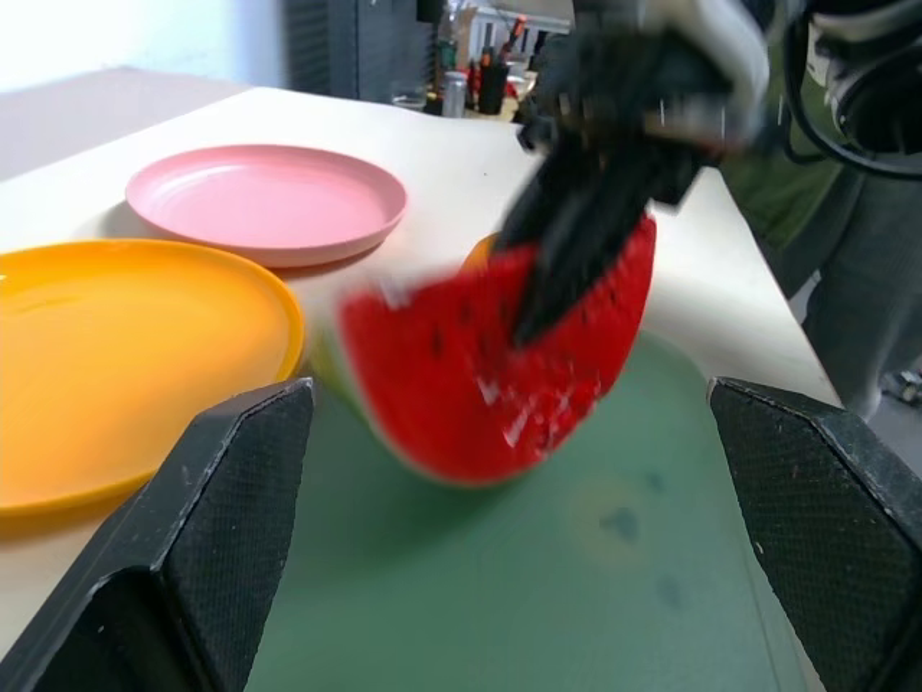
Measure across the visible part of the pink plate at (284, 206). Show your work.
Actual span ≈ 19.0 cm
Endpoints: (131, 206), (405, 206)
Span in pixels = 405 − 131 = 274 px
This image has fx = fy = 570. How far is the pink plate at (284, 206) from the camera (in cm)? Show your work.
Depth = focal length × actual span ÷ span in pixels = 570 × 19.0 ÷ 274 = 39.5 cm
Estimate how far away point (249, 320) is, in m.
0.304
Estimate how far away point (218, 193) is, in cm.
44.0
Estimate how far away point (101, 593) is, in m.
0.053
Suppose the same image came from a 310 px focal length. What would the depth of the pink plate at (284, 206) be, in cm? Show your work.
Depth = focal length × actual span ÷ span in pixels = 310 × 19.0 ÷ 274 = 21.5 cm
